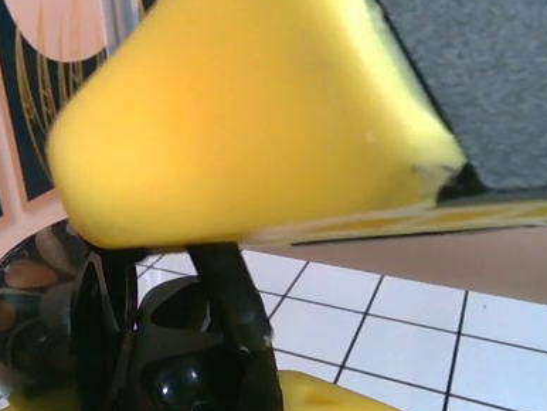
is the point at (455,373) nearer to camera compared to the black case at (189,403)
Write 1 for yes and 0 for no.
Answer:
0
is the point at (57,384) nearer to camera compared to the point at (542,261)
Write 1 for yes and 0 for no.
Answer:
1
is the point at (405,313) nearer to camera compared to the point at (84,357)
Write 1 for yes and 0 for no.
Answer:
0
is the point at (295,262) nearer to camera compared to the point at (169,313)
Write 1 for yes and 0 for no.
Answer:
0
